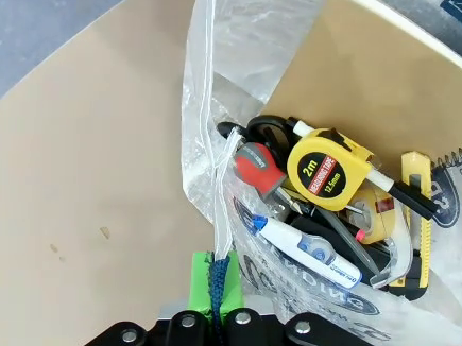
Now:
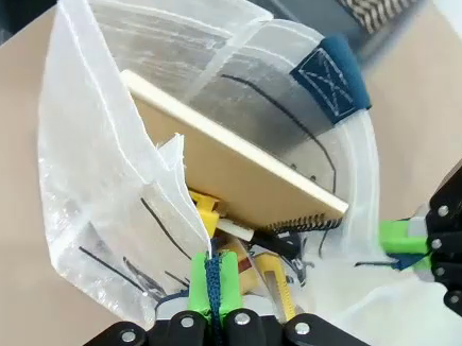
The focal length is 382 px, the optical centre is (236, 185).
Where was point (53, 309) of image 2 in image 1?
[172, 234]
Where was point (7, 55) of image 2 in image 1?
out of view
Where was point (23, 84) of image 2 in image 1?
[172, 17]
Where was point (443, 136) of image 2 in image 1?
out of view
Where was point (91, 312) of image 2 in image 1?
[210, 243]
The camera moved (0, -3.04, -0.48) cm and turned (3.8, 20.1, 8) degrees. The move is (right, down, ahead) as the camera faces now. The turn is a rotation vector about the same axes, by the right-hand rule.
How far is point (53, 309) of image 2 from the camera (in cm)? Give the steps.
Match in image 1: (172, 234)
Lens distortion: too large to triangulate
Depth by eye ≈ 32.1 cm
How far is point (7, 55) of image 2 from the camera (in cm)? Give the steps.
Match in image 1: out of view, so can't triangulate
Depth by eye ≈ 33.1 cm
